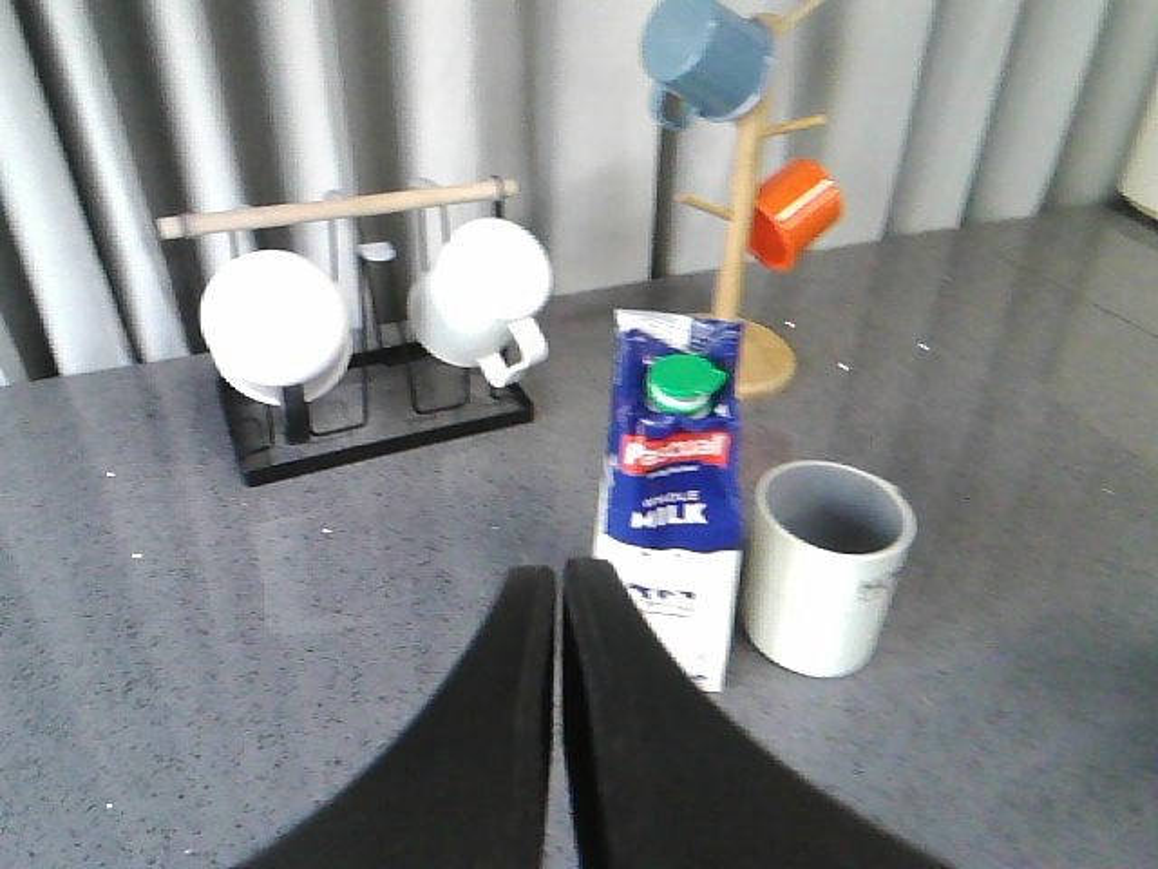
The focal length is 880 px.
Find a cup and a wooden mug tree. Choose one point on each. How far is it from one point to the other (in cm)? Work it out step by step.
Cup: pixel (835, 529), depth ≈ 53.6 cm
Wooden mug tree: pixel (766, 353), depth ≈ 79.1 cm
Difference in the image plane ≈ 11.8 cm
Depth difference = 79.1 − 53.6 = 25.5 cm
Straight-line distance = √(difference in the image plane² + depth difference²) = √(11.8² + 25.5²) = 28.1 cm
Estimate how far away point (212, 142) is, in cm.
68.4
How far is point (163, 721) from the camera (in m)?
0.47
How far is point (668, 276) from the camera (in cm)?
95.0
